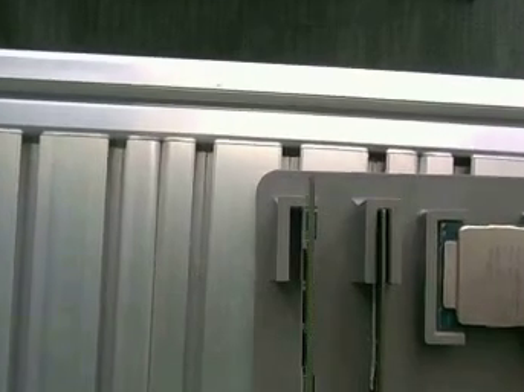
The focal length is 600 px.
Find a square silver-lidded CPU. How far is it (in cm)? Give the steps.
Position in the image: (500, 266)
Edges: (498, 226), (498, 327)
Size in the image = 327 - 226 = 101 px
Real size ≈ 4.3 cm
Depth = focal length * real size / size in the image = 600 * 4.3 / 101 = 25.5 cm
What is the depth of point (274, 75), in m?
0.278
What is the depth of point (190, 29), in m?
1.115
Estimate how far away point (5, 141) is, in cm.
27.3
